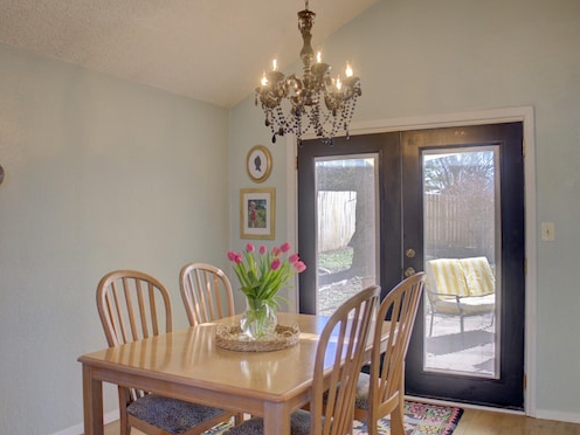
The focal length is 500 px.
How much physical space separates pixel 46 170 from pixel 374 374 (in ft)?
6.82

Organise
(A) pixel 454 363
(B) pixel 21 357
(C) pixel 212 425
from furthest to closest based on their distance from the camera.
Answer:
(A) pixel 454 363
(B) pixel 21 357
(C) pixel 212 425

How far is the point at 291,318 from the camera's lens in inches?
105

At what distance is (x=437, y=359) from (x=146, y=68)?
271 cm

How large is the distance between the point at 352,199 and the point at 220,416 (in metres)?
1.93

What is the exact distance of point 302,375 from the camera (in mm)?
1679

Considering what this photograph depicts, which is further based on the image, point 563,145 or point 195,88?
point 195,88

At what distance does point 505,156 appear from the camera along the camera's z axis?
3099 mm

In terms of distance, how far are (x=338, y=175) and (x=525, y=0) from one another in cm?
164

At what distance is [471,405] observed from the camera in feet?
10.4

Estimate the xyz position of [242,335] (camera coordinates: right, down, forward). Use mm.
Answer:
(-199, 498, 2120)

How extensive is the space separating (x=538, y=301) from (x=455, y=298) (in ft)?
1.65

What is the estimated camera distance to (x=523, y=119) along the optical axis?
10.0 ft

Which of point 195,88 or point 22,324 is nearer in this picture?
point 22,324

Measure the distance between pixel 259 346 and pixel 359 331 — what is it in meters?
0.45

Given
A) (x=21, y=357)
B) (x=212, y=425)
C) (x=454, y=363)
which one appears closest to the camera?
(x=212, y=425)

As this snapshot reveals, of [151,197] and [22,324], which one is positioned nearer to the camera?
[22,324]

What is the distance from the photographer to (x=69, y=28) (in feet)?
8.92

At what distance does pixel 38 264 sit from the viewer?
2.79m

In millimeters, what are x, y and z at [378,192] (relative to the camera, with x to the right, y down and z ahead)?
(622, -176, 3488)

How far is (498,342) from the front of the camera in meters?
3.12

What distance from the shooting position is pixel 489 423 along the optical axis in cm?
292

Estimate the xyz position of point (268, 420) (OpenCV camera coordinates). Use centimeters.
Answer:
(-7, 62, 152)
